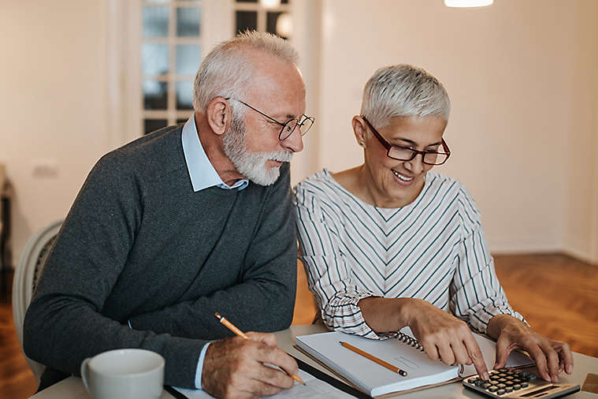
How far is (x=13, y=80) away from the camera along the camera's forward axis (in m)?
5.47

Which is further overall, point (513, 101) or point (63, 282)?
point (513, 101)

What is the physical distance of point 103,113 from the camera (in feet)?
18.9

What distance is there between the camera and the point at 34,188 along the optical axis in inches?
220

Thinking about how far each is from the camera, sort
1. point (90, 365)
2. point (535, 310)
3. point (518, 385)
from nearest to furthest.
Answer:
point (90, 365)
point (518, 385)
point (535, 310)

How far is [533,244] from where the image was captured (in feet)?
21.6

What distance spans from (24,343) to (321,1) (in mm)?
5384

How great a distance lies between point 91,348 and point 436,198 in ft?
3.50

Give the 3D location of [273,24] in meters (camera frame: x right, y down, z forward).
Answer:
(-0.26, -1.76, 6.29)

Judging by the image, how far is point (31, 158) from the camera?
5.55 metres

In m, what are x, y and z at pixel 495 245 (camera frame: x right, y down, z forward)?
(2.04, 0.48, 6.51)

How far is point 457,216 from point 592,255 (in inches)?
193

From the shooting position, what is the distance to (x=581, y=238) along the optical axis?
20.7 feet

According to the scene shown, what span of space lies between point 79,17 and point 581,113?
4.92 metres

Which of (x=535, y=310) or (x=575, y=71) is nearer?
(x=535, y=310)

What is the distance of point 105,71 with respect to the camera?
5.75 meters

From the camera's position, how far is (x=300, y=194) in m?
1.83

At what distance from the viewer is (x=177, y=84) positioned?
248 inches

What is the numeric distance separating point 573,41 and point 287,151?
19.0ft

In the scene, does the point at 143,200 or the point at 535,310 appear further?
the point at 535,310

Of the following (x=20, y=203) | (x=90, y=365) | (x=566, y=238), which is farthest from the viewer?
(x=566, y=238)

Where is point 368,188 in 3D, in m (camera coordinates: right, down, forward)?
(0.21, -0.03, 1.86)

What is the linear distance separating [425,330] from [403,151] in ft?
1.91
